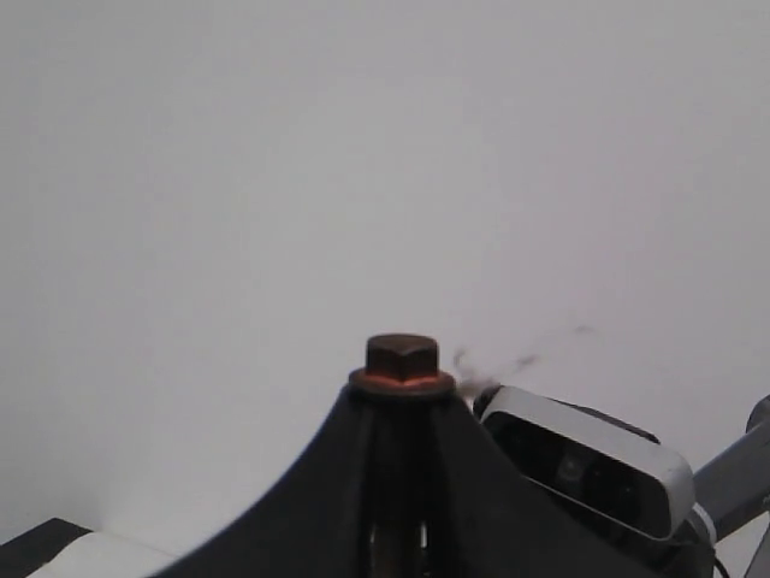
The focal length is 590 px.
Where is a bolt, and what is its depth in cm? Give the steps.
Position in the image: (400, 359)
Endpoints: (366, 357), (438, 357)
Size in the image = 438 - 366 = 72 px
Physical size: about 1.3 cm
Depth = focal length * physical size / size in the image = 590 * 1.3 / 72 = 10.7 cm
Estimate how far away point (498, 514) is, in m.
0.073
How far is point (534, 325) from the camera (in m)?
0.587
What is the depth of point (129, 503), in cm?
74.1
